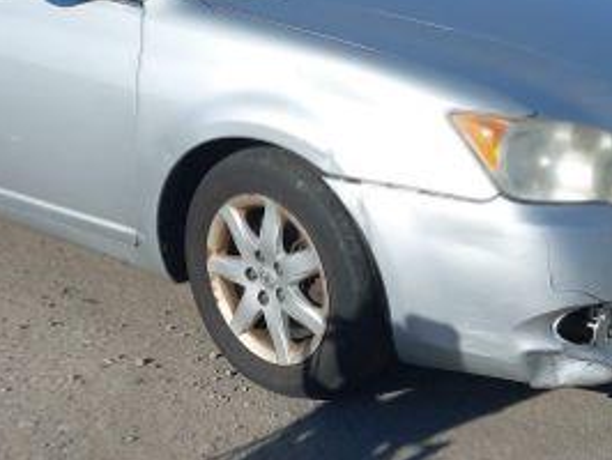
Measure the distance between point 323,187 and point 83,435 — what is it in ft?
3.13

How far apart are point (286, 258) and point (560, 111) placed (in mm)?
845

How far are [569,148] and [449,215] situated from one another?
34cm

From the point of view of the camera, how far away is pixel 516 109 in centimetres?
313

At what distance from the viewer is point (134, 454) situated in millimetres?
3402

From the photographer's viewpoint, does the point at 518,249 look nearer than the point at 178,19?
Yes

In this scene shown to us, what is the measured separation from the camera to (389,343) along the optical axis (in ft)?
11.2

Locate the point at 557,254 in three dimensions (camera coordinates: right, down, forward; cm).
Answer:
(60, 6, 308)

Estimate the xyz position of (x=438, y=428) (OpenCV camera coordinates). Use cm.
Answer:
(35, 53, 346)

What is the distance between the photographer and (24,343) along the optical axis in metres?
4.07

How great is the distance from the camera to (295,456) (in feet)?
11.0

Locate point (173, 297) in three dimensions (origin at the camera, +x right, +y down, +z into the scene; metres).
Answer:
(-0.46, 0.23, 4.39)

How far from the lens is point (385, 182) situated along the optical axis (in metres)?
3.22

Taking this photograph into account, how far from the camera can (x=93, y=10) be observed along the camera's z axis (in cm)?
382

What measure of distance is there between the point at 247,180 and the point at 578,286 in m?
0.95

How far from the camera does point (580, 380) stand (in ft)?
10.6

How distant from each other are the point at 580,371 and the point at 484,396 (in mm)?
461

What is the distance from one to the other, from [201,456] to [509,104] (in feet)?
3.99

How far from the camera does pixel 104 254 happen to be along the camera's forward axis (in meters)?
4.07
